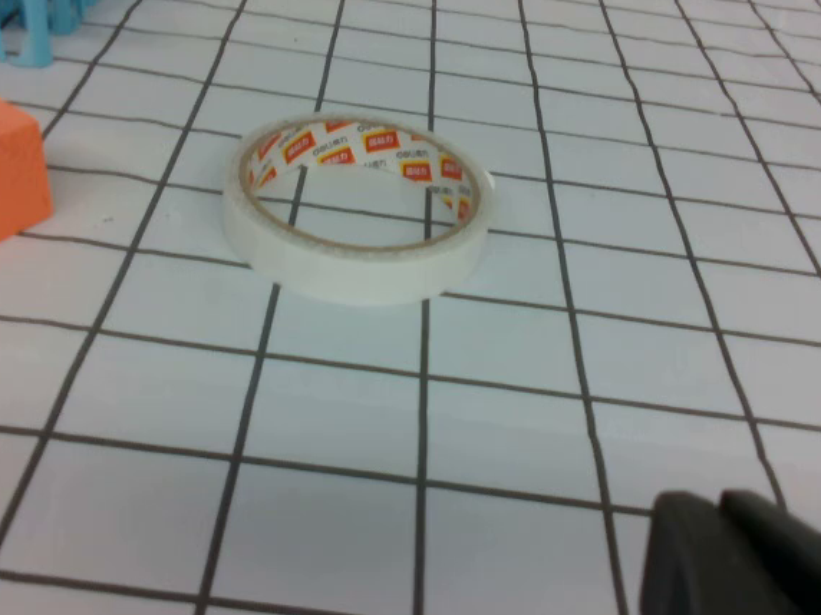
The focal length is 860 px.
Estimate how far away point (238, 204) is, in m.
0.302
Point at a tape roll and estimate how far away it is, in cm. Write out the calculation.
Pixel: (332, 271)
Edges: (226, 189), (487, 230)
Size in the image = √((487 - 226)² + (230 - 189)²) = 264 px
True size ≈ 9.4 cm
Depth = focal length × true size / size in the image = 860 × 9.4 / 264 = 30.6 cm
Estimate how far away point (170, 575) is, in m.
0.214
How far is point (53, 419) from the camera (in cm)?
24.5
